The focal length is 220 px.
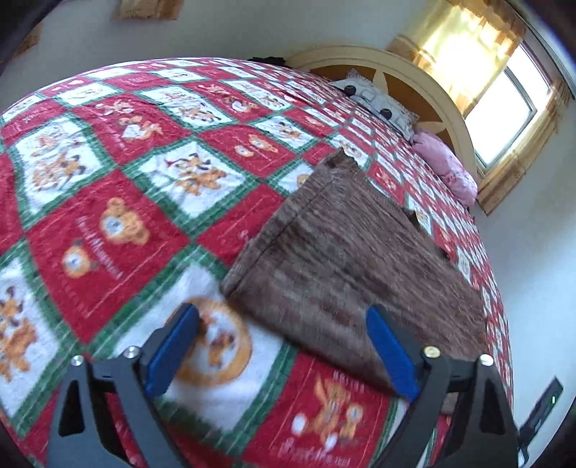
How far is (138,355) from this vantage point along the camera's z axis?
0.060 meters

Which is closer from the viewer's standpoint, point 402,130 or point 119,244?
point 119,244

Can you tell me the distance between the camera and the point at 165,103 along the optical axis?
0.210 meters

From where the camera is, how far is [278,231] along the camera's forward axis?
15.1 centimetres

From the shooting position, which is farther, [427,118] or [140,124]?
[427,118]

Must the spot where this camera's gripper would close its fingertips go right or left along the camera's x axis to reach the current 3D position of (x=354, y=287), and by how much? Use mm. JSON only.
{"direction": "right", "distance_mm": 59}

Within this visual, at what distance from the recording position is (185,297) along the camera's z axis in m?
0.109

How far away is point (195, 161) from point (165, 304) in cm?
12.9

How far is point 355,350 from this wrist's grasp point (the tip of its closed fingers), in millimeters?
64

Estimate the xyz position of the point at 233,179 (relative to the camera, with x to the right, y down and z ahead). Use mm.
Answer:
(-41, -57, 182)

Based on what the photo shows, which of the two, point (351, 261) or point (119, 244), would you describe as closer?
point (119, 244)

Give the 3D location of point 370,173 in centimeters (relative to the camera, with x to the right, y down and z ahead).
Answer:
(15.5, -12.5, 34.4)

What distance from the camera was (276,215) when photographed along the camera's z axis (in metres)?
0.155

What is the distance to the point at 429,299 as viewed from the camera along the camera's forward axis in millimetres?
203

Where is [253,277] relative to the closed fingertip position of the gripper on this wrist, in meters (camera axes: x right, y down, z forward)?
(-0.016, -0.016, 0.001)

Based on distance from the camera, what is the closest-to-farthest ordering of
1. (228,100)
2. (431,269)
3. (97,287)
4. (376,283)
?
(97,287) < (376,283) < (431,269) < (228,100)

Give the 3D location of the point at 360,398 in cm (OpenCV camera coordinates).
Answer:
(5.5, 10.5, 11.6)

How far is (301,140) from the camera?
0.971 ft

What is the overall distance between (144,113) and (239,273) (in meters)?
0.217

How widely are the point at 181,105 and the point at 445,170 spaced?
1.386 meters

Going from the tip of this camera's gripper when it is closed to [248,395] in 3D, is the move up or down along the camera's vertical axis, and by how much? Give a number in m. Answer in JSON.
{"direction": "down", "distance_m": 0.043}

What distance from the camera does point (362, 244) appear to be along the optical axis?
19.8 cm

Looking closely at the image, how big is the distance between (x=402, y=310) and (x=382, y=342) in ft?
0.364

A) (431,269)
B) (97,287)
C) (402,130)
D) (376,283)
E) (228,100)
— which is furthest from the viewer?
(402,130)

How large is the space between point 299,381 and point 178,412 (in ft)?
0.228

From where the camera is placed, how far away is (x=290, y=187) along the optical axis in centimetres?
21.3

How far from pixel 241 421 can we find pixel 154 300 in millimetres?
78
